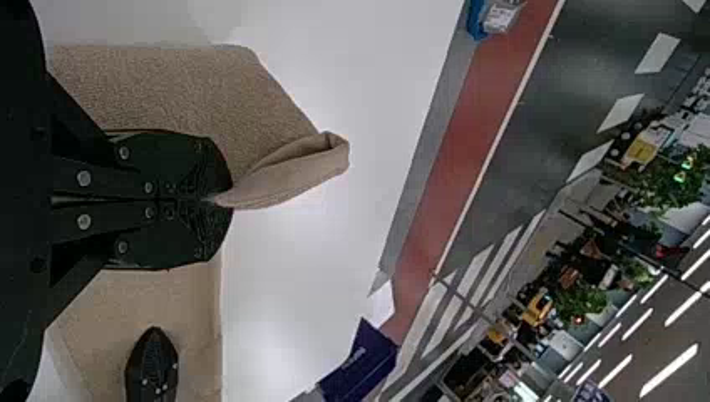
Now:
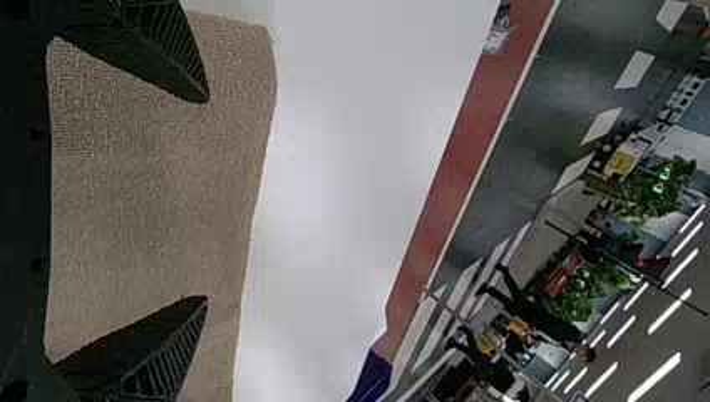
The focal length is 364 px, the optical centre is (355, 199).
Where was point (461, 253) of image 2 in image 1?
[471, 240]
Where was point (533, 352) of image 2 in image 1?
[546, 344]
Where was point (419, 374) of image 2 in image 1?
[429, 360]
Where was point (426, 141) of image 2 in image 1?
[405, 96]
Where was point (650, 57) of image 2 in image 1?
[675, 41]
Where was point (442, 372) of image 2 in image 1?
[453, 360]
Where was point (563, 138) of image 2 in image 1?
[578, 124]
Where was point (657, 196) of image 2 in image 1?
[678, 186]
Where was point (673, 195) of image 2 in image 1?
[696, 185]
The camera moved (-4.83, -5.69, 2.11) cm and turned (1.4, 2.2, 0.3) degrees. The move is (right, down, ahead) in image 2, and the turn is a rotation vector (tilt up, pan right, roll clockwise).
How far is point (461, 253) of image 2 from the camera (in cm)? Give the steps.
Match in image 1: (471, 240)
Lens distortion: small
With the camera's turn undone = (471, 240) rotated by (-1.4, -2.2, -0.3) degrees = (456, 248)
Shift in x = 456 - 461 = -5 px, too small to triangulate
Estimated depth: about 402.5 cm
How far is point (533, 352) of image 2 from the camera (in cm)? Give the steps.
Match in image 1: (546, 344)
Lens distortion: small
With the camera's turn undone = (546, 344) rotated by (-1.4, -2.2, -0.3) degrees = (531, 351)
Shift in x = 531 - 533 = -2 px, too small to triangulate
Estimated depth: about 938.4 cm
